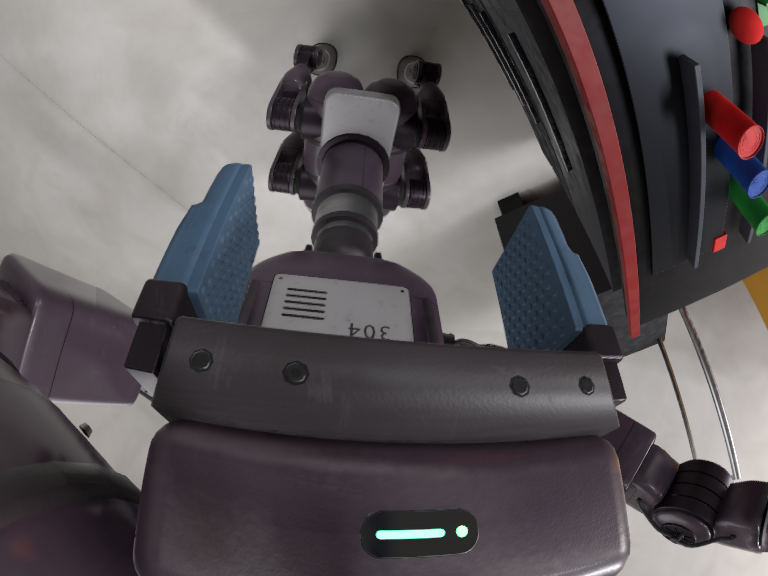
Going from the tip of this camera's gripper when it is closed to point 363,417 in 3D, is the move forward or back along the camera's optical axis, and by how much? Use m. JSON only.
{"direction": "back", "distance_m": 0.070}

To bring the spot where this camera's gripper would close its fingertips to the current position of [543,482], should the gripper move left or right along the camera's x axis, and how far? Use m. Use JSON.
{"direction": "right", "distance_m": 0.027}

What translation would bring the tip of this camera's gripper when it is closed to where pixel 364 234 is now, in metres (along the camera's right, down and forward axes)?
(-0.040, -0.082, 0.591)

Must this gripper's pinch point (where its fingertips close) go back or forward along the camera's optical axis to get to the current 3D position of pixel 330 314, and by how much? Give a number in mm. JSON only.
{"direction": "forward", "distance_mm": 355}

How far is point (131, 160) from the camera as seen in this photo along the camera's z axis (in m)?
1.504

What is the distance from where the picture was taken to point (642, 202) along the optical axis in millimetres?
533

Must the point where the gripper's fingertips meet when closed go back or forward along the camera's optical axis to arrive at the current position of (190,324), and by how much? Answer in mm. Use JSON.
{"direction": "back", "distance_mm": 66}

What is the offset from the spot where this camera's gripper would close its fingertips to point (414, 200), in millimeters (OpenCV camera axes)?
(93, -246, 979)

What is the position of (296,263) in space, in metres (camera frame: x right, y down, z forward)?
(-0.134, -0.038, 0.551)

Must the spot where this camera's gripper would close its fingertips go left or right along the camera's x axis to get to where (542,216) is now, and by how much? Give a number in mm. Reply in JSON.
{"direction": "right", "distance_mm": 53}

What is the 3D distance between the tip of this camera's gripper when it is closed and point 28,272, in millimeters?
312

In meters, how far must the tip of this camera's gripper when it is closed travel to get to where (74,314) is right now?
0.285

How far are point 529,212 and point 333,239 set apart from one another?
58.6 centimetres

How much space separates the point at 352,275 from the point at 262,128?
1227 mm

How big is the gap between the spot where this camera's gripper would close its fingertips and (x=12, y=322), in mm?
286

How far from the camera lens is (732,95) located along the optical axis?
0.324m

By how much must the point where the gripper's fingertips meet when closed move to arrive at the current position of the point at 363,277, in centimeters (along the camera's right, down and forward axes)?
(-3.2, 0.8, 42.2)

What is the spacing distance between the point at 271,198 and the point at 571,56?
5.398 ft

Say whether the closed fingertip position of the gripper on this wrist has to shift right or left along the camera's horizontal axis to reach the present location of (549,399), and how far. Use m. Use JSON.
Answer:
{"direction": "right", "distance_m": 0.032}

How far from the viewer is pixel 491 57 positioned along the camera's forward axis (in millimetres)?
1191
